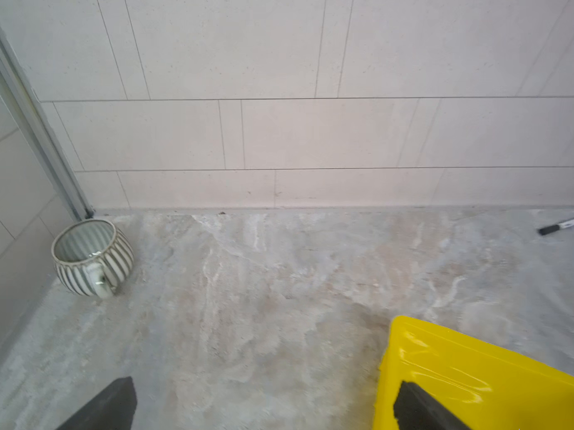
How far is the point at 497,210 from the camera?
1.827 feet

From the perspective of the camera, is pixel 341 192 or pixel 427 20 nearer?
pixel 427 20

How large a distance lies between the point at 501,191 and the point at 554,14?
0.885 ft

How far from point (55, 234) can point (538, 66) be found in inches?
31.74

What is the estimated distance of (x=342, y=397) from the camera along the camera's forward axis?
310 millimetres

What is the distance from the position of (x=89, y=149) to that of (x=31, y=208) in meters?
0.124

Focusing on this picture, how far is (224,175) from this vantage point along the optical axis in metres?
0.509

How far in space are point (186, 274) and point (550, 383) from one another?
436 millimetres

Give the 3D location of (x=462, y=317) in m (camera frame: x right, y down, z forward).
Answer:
(0.236, 0.130, 0.390)

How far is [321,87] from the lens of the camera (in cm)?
43.5

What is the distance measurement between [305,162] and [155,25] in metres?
0.290

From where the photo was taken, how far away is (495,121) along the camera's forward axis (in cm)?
48.5

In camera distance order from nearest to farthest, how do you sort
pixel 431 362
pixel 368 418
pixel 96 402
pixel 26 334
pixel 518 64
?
pixel 96 402 → pixel 368 418 → pixel 431 362 → pixel 26 334 → pixel 518 64

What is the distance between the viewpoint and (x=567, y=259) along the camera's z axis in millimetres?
474

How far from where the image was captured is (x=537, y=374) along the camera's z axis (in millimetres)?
280

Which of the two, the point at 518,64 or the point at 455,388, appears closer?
the point at 455,388

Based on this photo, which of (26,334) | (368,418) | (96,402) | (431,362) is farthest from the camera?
(26,334)

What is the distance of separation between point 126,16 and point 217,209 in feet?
0.988

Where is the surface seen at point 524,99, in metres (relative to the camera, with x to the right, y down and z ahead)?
(0.372, -0.170, 0.468)

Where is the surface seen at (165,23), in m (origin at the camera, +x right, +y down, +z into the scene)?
(-0.165, -0.242, 0.374)

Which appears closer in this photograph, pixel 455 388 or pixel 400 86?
pixel 455 388

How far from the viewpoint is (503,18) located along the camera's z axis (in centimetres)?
40.1

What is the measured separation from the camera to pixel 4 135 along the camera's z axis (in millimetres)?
378
